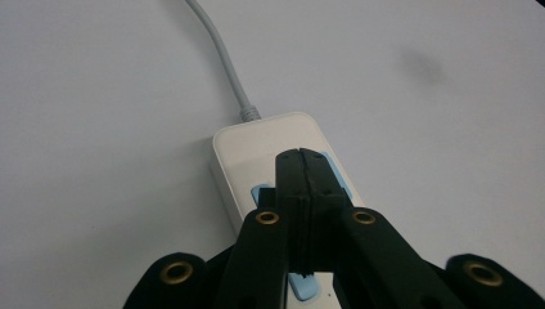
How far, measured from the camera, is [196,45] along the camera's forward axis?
0.757 ft

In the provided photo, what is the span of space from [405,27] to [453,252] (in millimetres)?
257

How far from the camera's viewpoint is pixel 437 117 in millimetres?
261

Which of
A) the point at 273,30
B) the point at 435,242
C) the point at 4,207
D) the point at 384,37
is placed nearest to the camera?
the point at 4,207

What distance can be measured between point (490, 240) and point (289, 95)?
18.8cm

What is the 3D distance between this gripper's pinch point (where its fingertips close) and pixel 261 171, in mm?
45

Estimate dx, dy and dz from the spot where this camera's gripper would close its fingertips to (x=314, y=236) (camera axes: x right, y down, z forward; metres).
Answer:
(0.002, 0.016, -0.034)

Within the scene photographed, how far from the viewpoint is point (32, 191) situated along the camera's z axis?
0.493ft

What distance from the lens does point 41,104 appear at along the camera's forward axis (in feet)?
0.574

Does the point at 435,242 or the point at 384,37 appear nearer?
the point at 435,242

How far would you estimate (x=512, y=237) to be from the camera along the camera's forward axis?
213 mm

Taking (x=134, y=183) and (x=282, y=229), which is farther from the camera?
(x=134, y=183)

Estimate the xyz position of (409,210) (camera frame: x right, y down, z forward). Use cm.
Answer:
(10.0, 4.1, 20.2)

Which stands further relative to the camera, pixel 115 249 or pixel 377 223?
pixel 115 249

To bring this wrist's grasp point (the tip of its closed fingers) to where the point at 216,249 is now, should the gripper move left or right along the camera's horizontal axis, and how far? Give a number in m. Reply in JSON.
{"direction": "left", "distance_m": 0.042}

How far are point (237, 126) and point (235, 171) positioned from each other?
3.0 centimetres

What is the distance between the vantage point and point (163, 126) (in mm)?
188

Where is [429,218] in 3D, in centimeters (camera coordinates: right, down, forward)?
(11.5, 4.6, 20.3)

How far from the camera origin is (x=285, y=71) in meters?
0.243

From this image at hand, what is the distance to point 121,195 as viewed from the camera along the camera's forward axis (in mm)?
160

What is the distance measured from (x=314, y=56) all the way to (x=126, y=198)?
199mm

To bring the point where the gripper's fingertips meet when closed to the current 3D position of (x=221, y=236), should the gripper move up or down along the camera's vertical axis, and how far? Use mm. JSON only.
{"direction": "down", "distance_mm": 40}

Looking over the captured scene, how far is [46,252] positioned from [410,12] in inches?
16.61

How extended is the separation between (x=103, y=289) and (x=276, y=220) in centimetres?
11.8

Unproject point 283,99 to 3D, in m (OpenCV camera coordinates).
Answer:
(0.009, -0.044, 0.226)

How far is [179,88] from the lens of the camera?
0.206 m

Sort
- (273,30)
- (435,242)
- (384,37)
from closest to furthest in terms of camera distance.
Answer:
(435,242)
(273,30)
(384,37)
